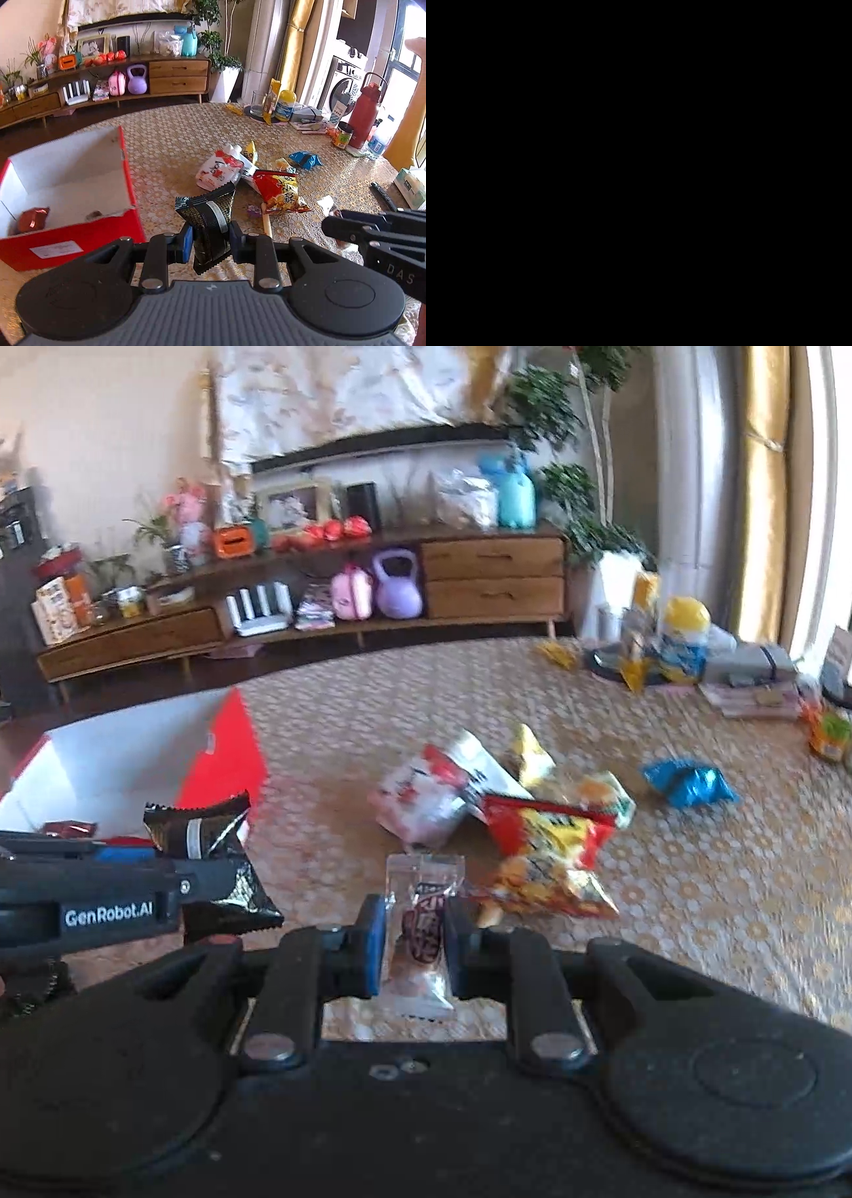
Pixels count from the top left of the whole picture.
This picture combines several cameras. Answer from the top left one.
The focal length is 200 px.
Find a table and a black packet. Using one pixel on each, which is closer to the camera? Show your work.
Table: pixel (186, 138), depth ≈ 52.4 cm
Black packet: pixel (210, 221), depth ≈ 13.8 cm
Depths: 13.8 < 52.4
Answer: black packet
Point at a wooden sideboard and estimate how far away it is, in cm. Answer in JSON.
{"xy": [175, 77], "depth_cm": 151.7}
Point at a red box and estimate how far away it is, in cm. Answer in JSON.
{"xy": [80, 234], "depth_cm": 20.2}
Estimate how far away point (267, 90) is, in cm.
172.9
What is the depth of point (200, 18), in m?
1.30
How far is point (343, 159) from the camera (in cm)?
55.4
